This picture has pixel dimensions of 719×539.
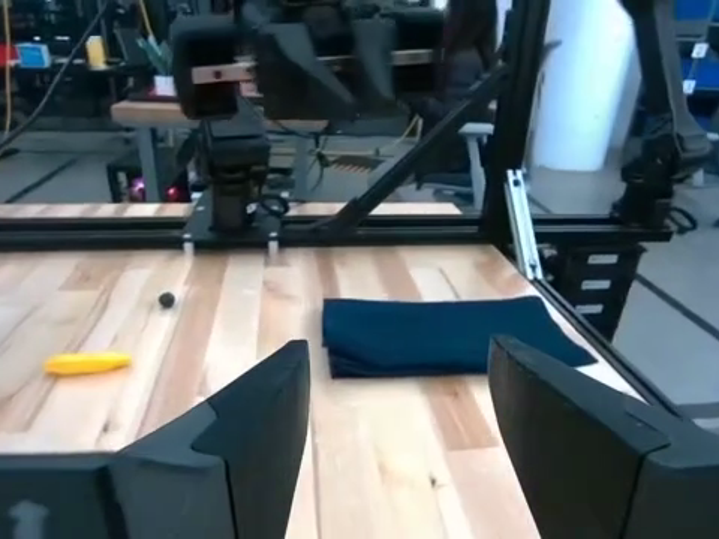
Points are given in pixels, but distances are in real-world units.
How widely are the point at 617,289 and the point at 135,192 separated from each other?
2.149m

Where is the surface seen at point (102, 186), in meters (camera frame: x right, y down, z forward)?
(-1.758, -0.567, 3.281)

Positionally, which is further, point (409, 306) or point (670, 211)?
point (670, 211)

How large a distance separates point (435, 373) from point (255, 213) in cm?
35.9

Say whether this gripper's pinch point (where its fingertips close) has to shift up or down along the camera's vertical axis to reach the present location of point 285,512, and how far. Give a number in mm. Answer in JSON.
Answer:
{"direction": "down", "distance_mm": 22}

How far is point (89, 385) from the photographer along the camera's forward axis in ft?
1.265

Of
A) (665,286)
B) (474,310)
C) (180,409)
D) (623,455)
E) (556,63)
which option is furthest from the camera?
(556,63)

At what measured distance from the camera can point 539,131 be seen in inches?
172.28

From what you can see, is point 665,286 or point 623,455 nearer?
point 623,455

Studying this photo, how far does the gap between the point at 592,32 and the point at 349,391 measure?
4.507 m

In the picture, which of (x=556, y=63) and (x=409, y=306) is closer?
(x=409, y=306)

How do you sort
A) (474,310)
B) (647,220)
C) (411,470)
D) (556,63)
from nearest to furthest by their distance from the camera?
(411,470) < (474,310) < (647,220) < (556,63)

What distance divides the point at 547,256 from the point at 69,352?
62.6 cm

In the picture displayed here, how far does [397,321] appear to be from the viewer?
1.561 ft

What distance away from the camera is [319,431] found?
356 mm

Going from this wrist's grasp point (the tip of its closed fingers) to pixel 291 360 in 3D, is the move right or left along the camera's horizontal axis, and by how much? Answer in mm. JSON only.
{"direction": "left", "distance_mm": 21}

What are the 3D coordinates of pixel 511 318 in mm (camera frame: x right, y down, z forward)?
(151, 49, 483)

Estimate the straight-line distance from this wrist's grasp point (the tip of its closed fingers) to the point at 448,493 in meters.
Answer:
0.244

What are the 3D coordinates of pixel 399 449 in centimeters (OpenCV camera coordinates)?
(2.8, 12.8, 34.3)

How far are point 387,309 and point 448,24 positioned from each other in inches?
10.49

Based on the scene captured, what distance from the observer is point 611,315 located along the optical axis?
0.777m

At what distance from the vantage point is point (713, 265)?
116.08 inches

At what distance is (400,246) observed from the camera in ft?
2.251

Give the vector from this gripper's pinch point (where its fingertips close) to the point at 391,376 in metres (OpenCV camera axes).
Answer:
(0.019, 0.072, 0.307)

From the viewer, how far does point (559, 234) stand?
2.332 feet

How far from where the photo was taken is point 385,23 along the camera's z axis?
32.2 centimetres

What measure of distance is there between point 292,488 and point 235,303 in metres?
0.446
